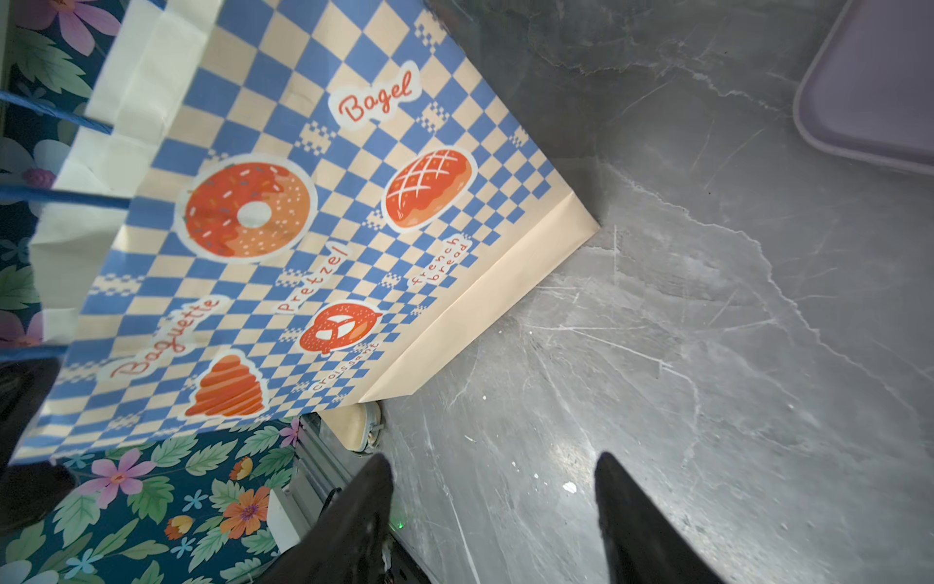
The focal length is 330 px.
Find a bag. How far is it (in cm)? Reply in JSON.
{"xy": [351, 209], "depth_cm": 15.3}
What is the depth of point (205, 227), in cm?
12.5
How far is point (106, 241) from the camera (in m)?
0.112
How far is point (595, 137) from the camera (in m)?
0.308
